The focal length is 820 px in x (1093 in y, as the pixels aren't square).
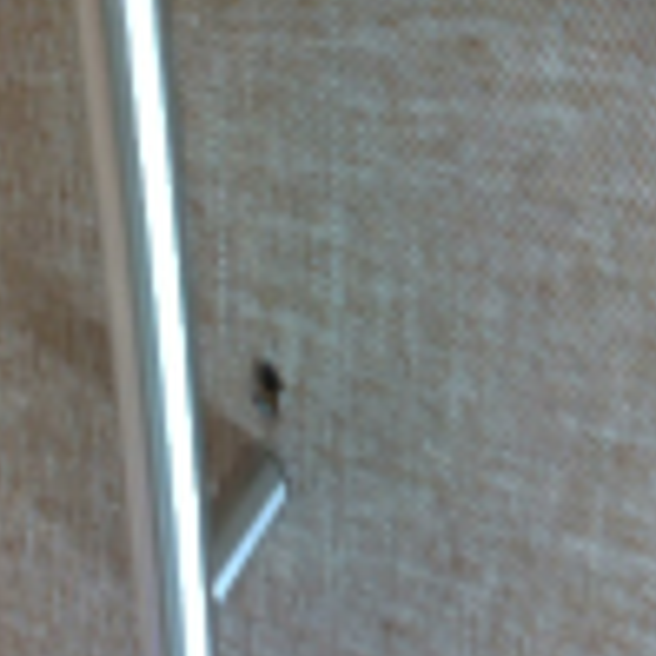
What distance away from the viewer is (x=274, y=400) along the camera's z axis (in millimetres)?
147

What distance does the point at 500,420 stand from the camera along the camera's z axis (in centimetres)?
13.2

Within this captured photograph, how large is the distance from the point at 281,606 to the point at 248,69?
0.249ft

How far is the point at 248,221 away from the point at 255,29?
0.024 metres

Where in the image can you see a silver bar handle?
[155, 301]

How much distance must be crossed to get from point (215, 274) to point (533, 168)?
5.6 centimetres

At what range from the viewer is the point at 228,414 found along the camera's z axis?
15.1cm

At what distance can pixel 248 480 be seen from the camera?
146 millimetres

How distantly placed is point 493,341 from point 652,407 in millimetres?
24

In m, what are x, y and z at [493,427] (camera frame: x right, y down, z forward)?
(0.027, 0.012, 0.133)

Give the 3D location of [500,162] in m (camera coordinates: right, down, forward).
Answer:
(0.025, -0.018, 0.122)

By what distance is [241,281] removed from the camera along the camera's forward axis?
0.468ft

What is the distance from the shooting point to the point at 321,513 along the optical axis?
0.149 meters

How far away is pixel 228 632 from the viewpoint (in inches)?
6.46

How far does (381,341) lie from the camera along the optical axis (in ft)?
0.446
